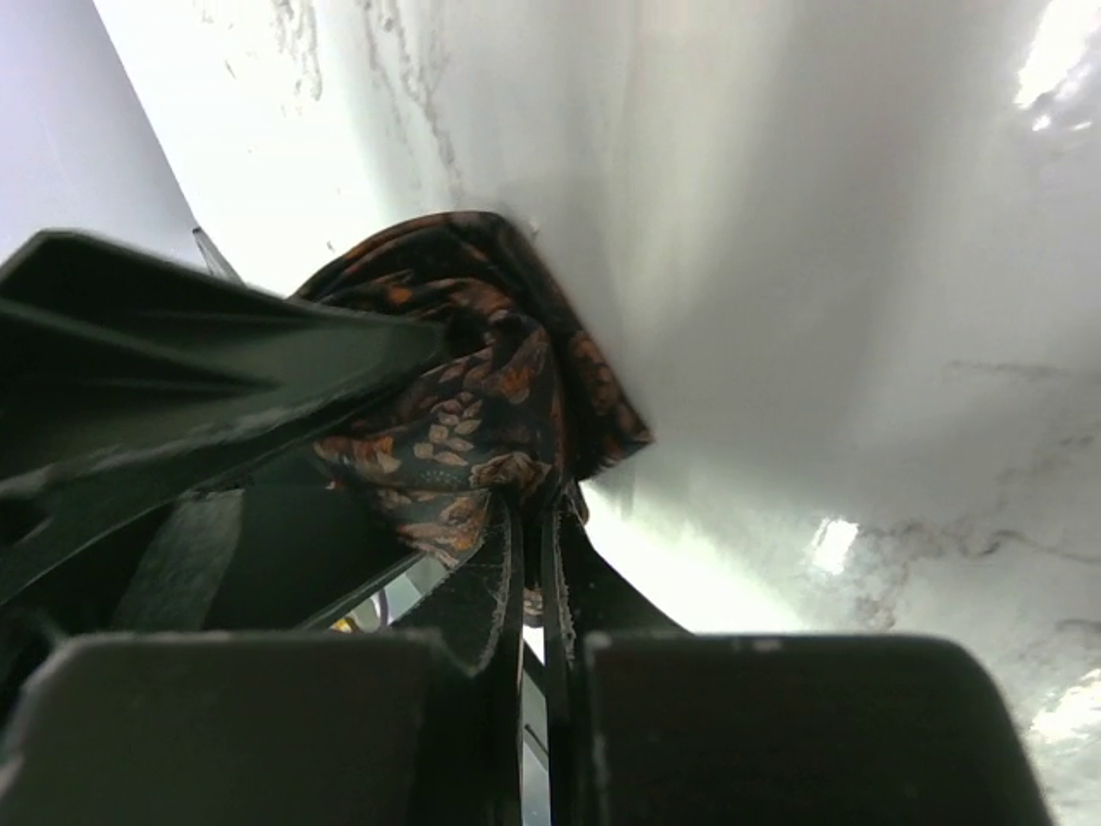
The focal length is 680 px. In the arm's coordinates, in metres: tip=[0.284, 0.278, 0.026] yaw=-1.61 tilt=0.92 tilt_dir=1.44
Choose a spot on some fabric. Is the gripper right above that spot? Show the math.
Fabric: at (525, 412)
Where the gripper would land: (587, 477)
Offset right in the image ≈ -0.004 m
Offset up in the image ≈ 0.027 m
Image right, in the arm's axes = (cos(yaw), sin(yaw)) = (cos(-1.61), sin(-1.61)) = (-0.039, -0.999)
Image up, in the arm's axes = (-sin(yaw), cos(yaw)) = (0.999, -0.039)
Move = offset right × image right + offset up × image up = -0.004 × (-0.039, -0.999) + 0.027 × (0.999, -0.039) = (0.027, 0.003) m
Target = tip + move = (0.284, 0.278) + (0.027, 0.003) = (0.311, 0.281) m
Distance to move = √(0.027² + 0.003²) = 0.027 m
Lined up (within 0.02 m)? 0.027 ≥ 0.02, so no
